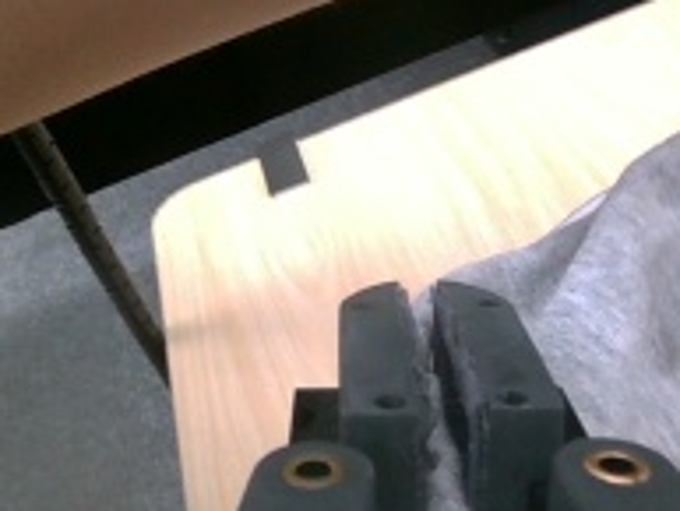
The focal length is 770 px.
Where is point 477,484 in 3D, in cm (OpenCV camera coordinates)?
(1.6, 2.6, 8.7)

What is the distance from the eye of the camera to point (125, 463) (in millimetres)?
1131

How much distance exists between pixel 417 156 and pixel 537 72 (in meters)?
0.08

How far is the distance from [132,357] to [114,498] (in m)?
0.27

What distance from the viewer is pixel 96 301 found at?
1.42m

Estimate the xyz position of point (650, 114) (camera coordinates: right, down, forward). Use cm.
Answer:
(13.8, -6.2, 34.1)

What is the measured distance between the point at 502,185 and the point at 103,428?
1.01 m

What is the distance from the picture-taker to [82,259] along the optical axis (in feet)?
5.00

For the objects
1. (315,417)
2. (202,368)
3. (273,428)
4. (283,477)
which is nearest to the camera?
(283,477)

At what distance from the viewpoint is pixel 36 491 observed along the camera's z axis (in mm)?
1141

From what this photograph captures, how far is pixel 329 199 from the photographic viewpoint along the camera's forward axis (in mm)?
363

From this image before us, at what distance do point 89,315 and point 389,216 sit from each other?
3.817ft

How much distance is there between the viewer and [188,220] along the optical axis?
1.258ft

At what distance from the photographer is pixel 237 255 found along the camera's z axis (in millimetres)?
354

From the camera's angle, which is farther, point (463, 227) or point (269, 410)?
point (463, 227)

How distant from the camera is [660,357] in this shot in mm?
168

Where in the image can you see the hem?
(590, 287)

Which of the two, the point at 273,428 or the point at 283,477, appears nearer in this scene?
the point at 283,477
